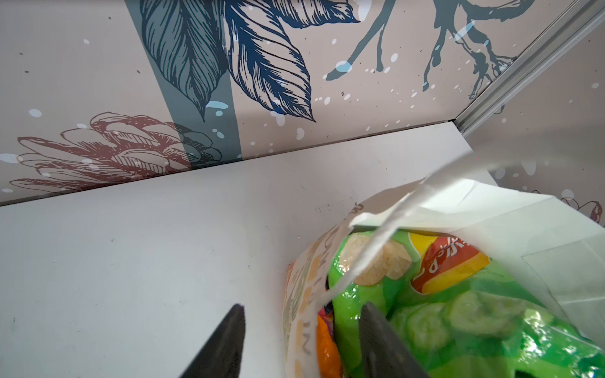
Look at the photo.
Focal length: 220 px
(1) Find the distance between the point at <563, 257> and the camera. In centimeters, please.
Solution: Roughly 16.1 cm.
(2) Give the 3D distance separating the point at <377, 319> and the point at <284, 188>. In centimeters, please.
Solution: Roughly 32.1 cm.
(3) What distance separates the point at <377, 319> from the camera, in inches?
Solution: Roughly 3.3 in.
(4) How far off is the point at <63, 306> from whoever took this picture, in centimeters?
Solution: Roughly 27.3 cm.
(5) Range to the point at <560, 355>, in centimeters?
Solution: Roughly 12.0 cm.
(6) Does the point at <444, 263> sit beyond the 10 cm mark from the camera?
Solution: Yes.
